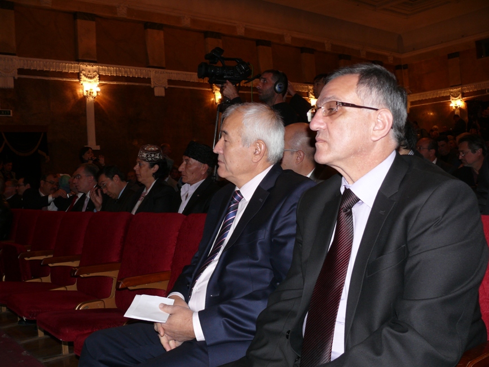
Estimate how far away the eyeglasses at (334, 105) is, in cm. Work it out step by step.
Edges: (307, 120), (377, 108)
Actual size ≈ 16.1 cm
Size in the image = √((377 − 307)² + (120 − 108)²) = 71 px
Focal length ≈ 490 px
Depth = focal length × actual size ÷ size in the image = 490 × 16.1 ÷ 71 = 111.1 cm
